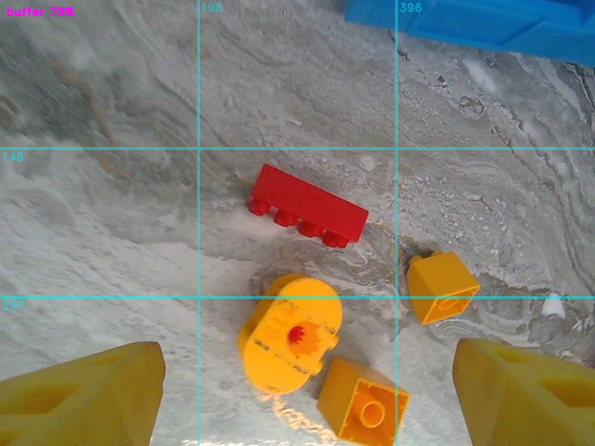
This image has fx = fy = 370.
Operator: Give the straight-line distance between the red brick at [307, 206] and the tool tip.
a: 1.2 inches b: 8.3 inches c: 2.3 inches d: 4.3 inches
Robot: d
